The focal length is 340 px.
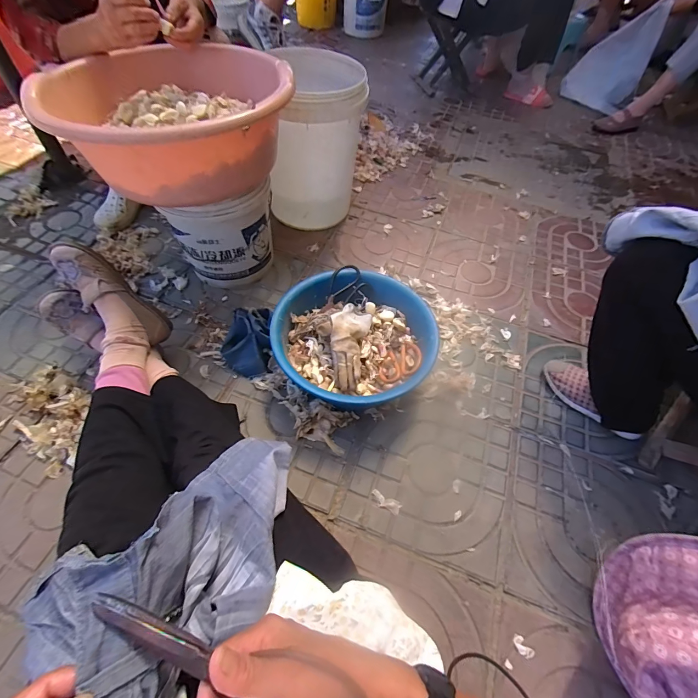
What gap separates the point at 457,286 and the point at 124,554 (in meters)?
0.92

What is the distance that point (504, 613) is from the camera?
550 mm

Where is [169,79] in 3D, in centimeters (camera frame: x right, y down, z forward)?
(-41.6, -62.4, 77.7)

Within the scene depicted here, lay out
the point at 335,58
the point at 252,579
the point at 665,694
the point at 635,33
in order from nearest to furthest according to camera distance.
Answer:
the point at 252,579, the point at 665,694, the point at 335,58, the point at 635,33

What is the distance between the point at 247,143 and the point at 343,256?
44.7 cm

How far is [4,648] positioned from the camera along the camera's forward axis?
0.49m

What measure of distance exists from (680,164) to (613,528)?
160.3 centimetres

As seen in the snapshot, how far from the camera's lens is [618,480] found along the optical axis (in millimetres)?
675

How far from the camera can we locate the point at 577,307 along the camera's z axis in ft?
3.06

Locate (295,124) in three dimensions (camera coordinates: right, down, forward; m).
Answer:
(-0.124, -0.518, 0.777)

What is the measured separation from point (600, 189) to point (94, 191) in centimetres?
186.3

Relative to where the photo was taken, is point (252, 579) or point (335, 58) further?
point (335, 58)

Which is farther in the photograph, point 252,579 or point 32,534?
point 32,534

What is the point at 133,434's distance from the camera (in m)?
0.52

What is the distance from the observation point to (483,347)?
0.84m

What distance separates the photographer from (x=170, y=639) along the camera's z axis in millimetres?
242

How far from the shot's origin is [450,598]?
21.74 inches

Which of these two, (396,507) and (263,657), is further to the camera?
(396,507)

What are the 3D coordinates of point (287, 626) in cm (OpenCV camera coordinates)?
(-4.7, 21.5, 26.0)

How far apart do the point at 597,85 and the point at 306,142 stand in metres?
1.69

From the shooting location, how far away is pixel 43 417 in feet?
2.25

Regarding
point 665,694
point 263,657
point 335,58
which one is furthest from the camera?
point 335,58

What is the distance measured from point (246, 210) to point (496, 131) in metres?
1.34
